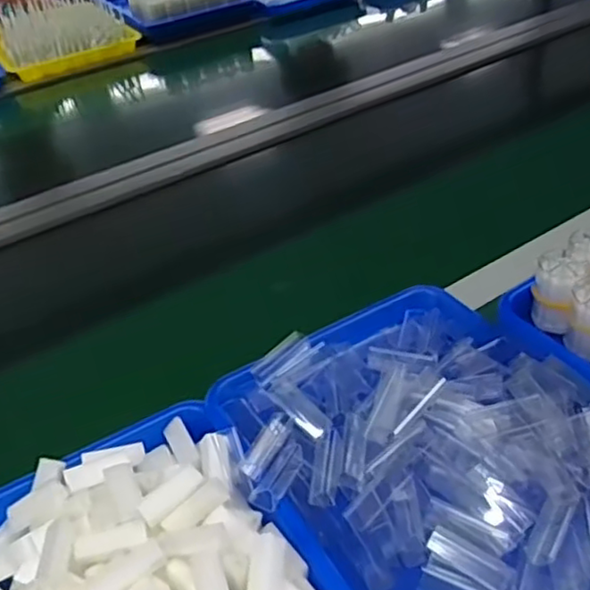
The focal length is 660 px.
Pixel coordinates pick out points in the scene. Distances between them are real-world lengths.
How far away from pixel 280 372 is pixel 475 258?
3.181 feet

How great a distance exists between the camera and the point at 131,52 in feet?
4.420

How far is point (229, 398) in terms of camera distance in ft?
1.741

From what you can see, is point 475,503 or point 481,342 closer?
point 475,503

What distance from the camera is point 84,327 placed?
1.531 meters

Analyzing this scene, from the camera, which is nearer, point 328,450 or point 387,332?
point 328,450

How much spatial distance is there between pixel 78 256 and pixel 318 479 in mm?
1147

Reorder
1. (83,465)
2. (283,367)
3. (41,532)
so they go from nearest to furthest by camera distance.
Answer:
(41,532), (83,465), (283,367)

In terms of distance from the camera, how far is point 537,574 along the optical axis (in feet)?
1.318

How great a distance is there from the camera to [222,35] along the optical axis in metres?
1.478

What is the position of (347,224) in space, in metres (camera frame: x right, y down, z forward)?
(0.131, -0.167, 1.589)

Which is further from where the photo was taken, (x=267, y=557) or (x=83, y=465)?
(x=83, y=465)

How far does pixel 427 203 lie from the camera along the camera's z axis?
148.0 cm

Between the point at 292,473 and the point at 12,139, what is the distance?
1.650 m

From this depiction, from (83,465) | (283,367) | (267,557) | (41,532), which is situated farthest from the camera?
(283,367)

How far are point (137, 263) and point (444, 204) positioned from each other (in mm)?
730

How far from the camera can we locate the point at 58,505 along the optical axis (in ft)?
1.475

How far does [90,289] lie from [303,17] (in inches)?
31.44

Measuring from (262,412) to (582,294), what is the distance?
0.877 feet

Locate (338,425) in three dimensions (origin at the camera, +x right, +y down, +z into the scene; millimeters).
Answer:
(34, 99, 491)

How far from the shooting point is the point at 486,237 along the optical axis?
1.411 metres

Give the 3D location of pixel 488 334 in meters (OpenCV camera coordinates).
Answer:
(0.173, 0.036, 0.572)

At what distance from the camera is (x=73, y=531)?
43.6 cm
